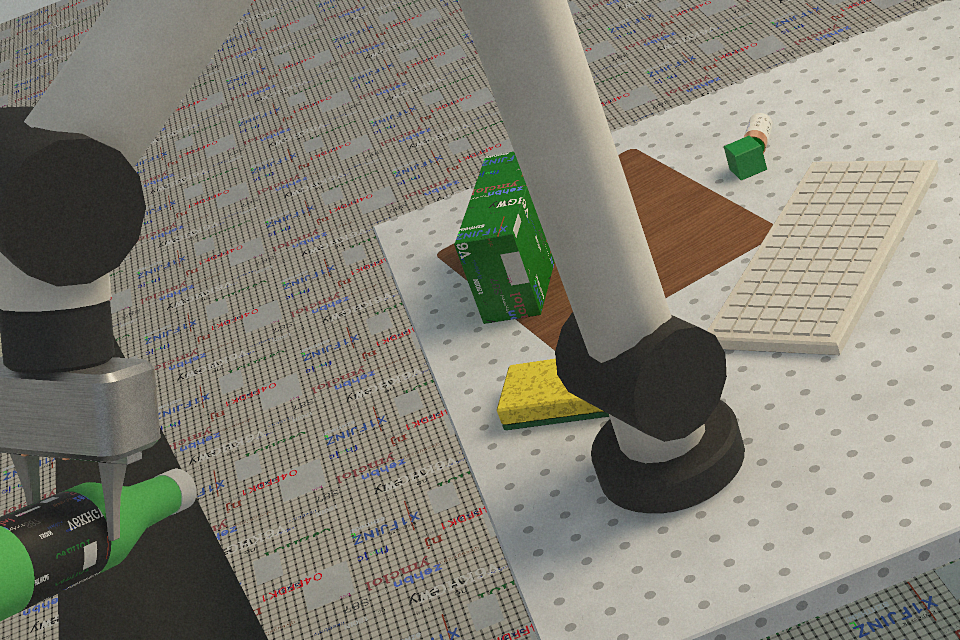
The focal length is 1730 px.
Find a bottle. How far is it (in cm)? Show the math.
Position in the image: (78, 536)
Edge pixels: (68, 489), (106, 569)
Size in the image = √((106 - 68)² + (569 - 489)²) = 89 px
Real size ≈ 5.8 cm
Distance = focal length · real size / size in the image = 1730 · 5.8 / 89 = 112.7 cm
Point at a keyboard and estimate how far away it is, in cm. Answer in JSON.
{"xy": [823, 257], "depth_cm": 160.6}
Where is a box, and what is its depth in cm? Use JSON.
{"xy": [504, 244], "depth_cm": 166.4}
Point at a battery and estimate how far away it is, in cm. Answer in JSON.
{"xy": [759, 129], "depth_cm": 183.1}
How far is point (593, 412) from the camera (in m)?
1.533
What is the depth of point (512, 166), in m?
1.771
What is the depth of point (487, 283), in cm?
169.4
